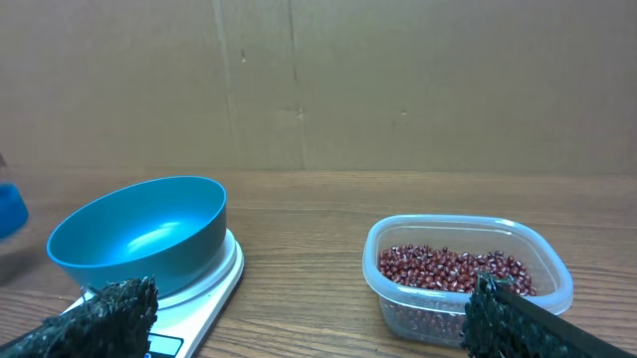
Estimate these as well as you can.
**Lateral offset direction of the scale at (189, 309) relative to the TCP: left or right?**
left

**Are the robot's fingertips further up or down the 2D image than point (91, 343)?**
up

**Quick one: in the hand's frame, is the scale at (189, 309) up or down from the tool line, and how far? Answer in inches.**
7.0 in down

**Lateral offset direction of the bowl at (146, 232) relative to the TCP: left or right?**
left

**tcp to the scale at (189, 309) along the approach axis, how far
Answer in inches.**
6.3 in

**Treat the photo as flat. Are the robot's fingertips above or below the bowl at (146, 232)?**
below

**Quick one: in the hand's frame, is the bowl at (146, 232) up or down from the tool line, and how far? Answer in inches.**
6.1 in down

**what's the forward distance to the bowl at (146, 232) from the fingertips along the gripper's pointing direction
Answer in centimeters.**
25.8 cm

